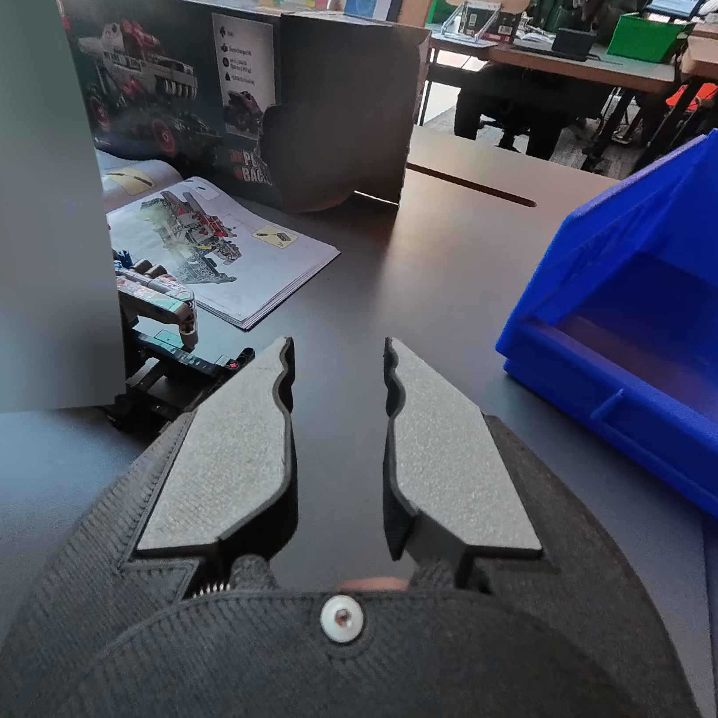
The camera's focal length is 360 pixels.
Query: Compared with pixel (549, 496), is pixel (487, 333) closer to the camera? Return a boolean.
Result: false
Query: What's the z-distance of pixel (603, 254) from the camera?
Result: 264 millimetres
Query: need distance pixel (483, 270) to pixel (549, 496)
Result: 287 millimetres
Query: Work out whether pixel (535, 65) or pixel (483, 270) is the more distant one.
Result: pixel (535, 65)
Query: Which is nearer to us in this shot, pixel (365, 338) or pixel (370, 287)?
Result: pixel (365, 338)
